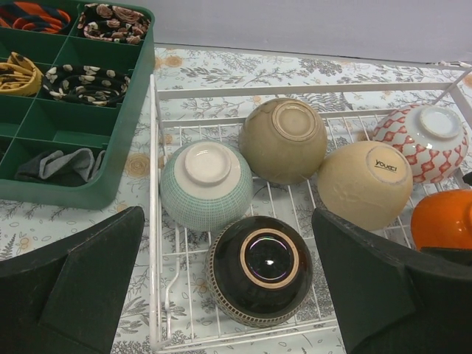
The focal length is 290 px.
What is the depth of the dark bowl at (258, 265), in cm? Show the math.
Actual span ~ 10.1 cm
Edge pixels: (229, 315), (289, 226)
Apparent span = sqrt((289 - 229)**2 + (315 - 226)**2) = 107 px
Distance = focal length * actual span / apparent span = 290 * 10.1 / 107 = 27.4 cm
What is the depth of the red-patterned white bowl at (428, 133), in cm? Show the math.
Actual span ~ 10.3 cm
Edge pixels: (397, 109), (455, 169)
Apparent span = sqrt((455 - 397)**2 + (169 - 109)**2) = 83 px
Distance = focal length * actual span / apparent span = 290 * 10.3 / 83 = 36.0 cm
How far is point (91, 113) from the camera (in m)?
0.37
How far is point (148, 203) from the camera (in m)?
0.38
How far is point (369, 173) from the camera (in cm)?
30.6
